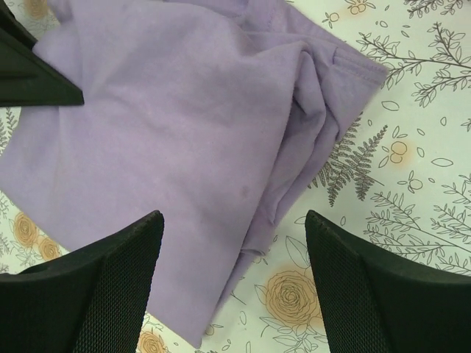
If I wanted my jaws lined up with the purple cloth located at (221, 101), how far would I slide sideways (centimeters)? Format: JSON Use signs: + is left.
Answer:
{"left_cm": 0.8}
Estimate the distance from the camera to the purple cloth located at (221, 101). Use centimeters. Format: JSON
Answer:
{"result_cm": 19.4}
